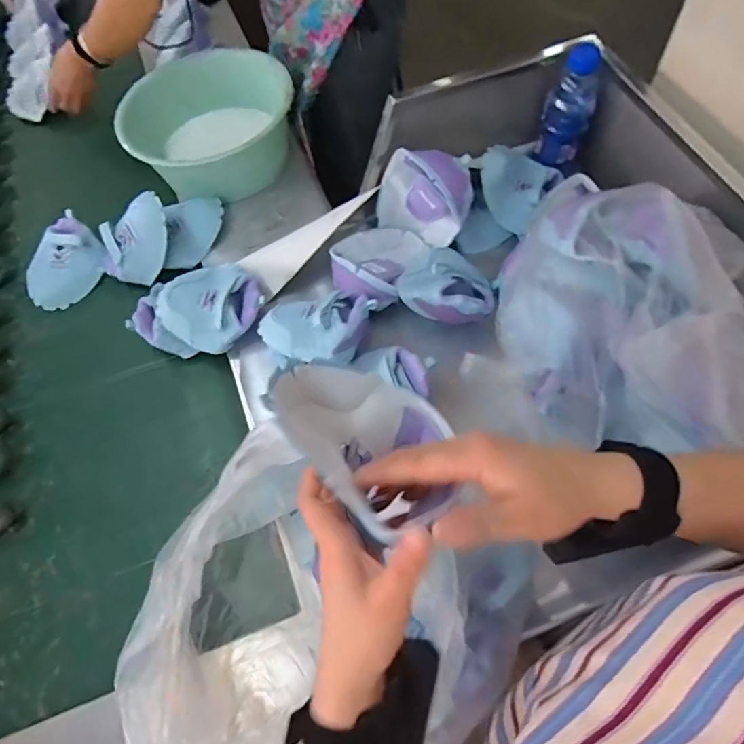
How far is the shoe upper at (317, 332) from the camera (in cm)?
70.7
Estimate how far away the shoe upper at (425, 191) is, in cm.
77.5
